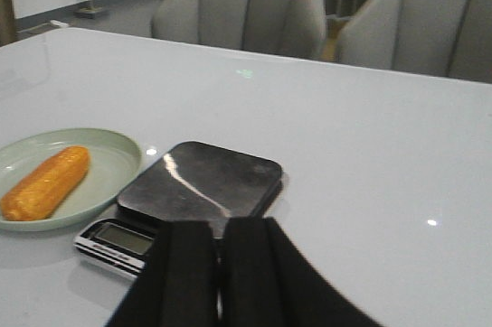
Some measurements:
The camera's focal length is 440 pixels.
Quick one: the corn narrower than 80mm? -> Yes.
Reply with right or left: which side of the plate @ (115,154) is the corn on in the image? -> Left.
